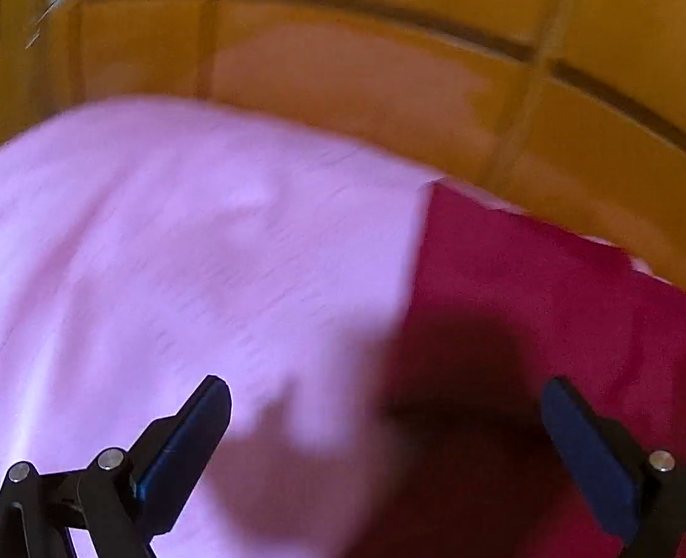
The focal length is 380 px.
What's the as-the-crow-flies distance from the surface at column 586, row 532 to the pink bedspread at column 105, row 293?
Answer:
27.1 centimeters.
Next: the surface at column 489, row 541 or the pink bedspread at column 105, row 293, which is closer to the camera?
Answer:
The surface at column 489, row 541.
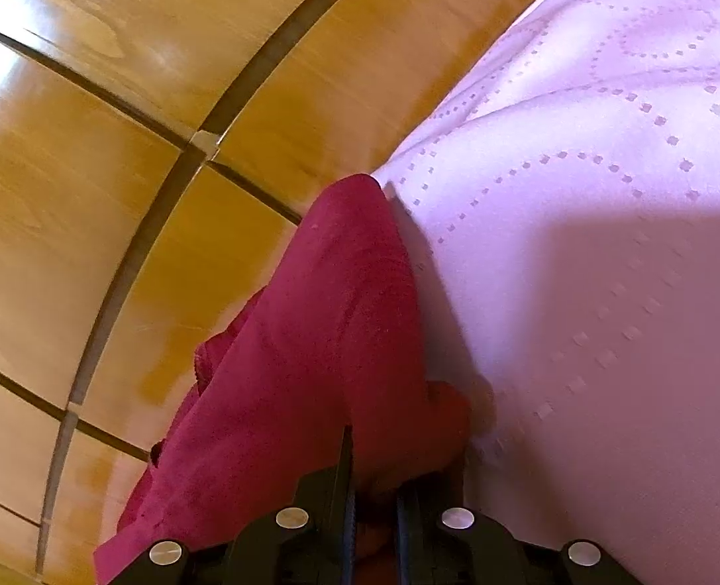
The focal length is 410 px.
What's the as-the-crow-flies distance from the surface at column 697, row 255 to the pale pink dotted bedcover at column 675, row 229?
Answer:
1.1 centimeters.
Next: the surface at column 120, row 206 or the surface at column 401, row 500, which is closer to the camera?
Answer:
The surface at column 401, row 500.
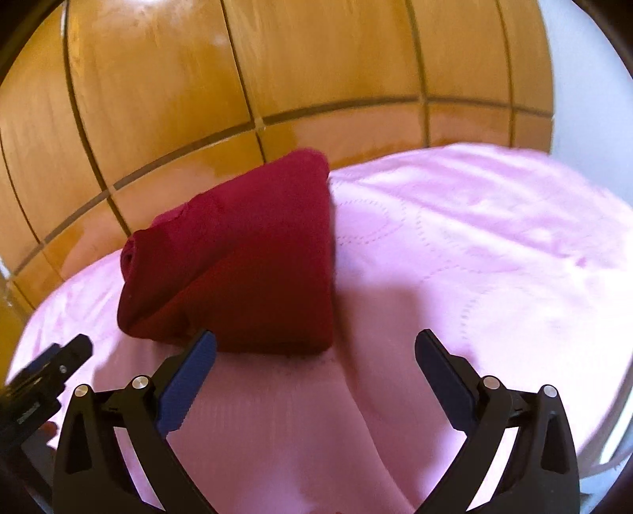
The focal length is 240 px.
What's the as-the-crow-flies distance from the surface at column 450, row 400 to the surface at column 126, row 140?
Answer:
64.3 centimeters.
Next: the surface at column 450, row 400 or the surface at column 162, row 347, which is closer to the camera?
Answer:
The surface at column 450, row 400.
